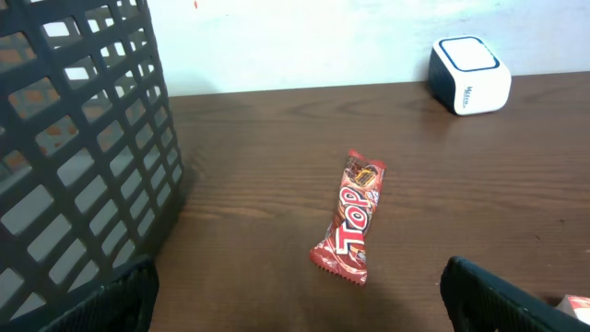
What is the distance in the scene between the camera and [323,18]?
0.534 m

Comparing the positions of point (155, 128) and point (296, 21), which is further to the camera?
point (296, 21)

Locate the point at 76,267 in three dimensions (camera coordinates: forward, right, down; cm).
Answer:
(19.2, -14.4, 6.6)

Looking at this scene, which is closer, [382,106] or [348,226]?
[348,226]

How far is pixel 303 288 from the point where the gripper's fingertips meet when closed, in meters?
0.178

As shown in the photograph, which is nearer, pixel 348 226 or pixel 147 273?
pixel 147 273

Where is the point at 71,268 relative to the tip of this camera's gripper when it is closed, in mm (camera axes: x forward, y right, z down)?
(94, -143, 32)

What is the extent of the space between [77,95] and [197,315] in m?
0.186

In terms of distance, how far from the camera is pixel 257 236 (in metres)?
0.308

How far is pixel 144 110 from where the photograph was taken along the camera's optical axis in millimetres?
259

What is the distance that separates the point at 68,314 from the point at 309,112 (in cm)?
47.6

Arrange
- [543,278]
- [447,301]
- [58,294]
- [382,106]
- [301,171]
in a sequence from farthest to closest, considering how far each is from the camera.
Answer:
1. [382,106]
2. [301,171]
3. [543,278]
4. [58,294]
5. [447,301]

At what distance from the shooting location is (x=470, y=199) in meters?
0.324

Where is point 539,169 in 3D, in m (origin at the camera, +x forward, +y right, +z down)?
(0.354, 0.290, 0.003)

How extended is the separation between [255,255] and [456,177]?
0.250 meters

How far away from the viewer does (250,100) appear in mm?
581

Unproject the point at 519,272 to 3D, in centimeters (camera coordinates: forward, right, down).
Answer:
(25.2, 18.9, 9.0)

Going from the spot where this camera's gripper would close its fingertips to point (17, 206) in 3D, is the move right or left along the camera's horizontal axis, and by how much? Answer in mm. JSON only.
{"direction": "left", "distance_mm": 147}

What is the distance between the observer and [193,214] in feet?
1.118

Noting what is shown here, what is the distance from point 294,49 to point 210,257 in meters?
0.425

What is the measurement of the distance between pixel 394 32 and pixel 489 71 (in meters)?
0.183

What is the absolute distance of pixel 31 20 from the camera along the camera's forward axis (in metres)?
0.152

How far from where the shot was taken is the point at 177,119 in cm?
54.1

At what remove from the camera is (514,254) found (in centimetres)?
26.7

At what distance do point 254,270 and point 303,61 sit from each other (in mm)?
432

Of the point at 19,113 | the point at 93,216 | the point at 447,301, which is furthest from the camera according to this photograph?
the point at 93,216

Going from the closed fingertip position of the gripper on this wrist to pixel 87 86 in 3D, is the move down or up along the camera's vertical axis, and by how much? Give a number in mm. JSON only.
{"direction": "up", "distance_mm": 85}
